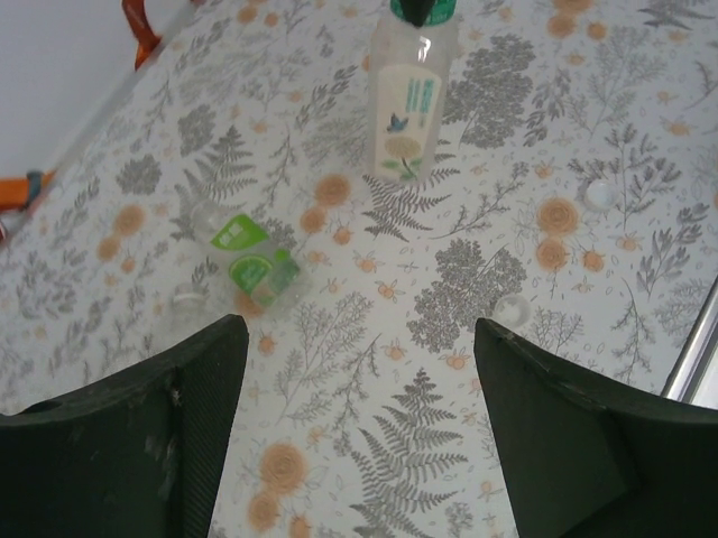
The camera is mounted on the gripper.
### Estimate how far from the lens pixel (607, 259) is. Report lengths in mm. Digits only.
423

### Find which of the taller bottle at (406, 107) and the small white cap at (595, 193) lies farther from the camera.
small white cap

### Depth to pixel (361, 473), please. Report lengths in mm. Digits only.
405

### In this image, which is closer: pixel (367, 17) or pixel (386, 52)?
pixel (386, 52)

